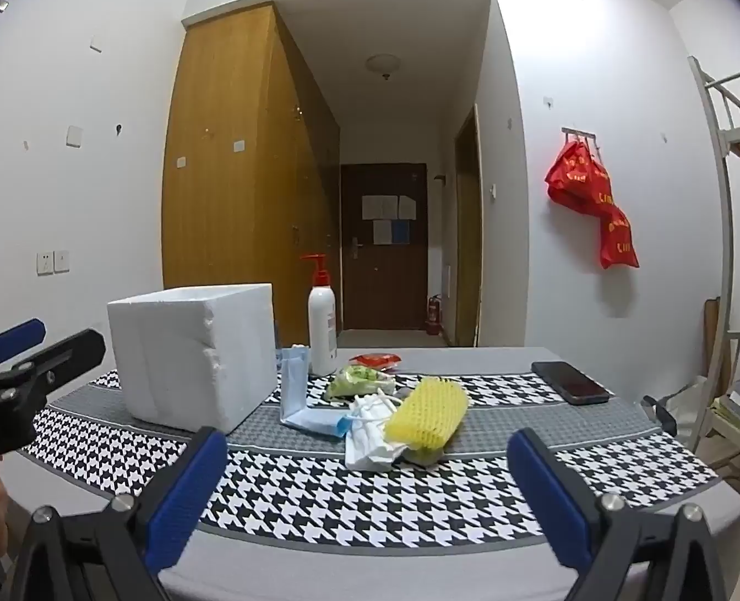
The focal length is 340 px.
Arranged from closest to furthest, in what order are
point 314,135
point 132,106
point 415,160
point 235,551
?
point 235,551
point 132,106
point 314,135
point 415,160

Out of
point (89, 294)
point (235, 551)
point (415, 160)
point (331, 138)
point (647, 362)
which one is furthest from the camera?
point (415, 160)

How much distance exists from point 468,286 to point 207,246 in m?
2.21

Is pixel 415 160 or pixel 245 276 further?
pixel 415 160

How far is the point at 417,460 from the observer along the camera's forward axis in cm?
29.6

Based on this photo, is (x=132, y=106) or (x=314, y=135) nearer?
(x=132, y=106)

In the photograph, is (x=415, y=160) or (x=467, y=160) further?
(x=415, y=160)

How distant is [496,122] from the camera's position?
168.1cm

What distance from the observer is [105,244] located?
1170mm

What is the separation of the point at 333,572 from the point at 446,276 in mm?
3581

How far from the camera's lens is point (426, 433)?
0.29m

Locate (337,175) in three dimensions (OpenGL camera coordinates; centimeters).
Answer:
(-38.5, 153.1, -390.5)

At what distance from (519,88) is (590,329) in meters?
1.22

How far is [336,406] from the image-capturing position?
440mm

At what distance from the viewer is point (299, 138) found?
2243mm

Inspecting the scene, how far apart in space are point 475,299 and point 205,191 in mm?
2354

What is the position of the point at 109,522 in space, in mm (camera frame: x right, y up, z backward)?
(-61, -49, -47)

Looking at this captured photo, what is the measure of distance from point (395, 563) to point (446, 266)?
11.807ft

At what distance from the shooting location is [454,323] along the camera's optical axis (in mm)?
3176

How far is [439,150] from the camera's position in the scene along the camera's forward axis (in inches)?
151.30

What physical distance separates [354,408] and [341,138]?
4.17m

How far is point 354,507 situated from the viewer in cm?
24.0

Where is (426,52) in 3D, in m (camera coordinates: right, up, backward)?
(0.444, 1.980, -2.115)
